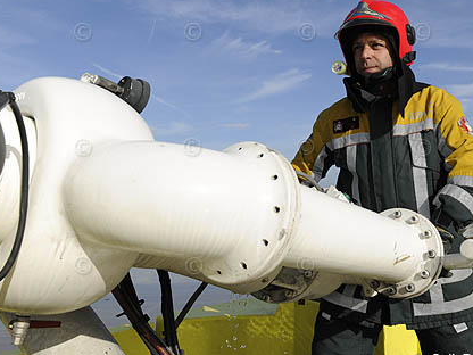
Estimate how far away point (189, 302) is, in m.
1.583
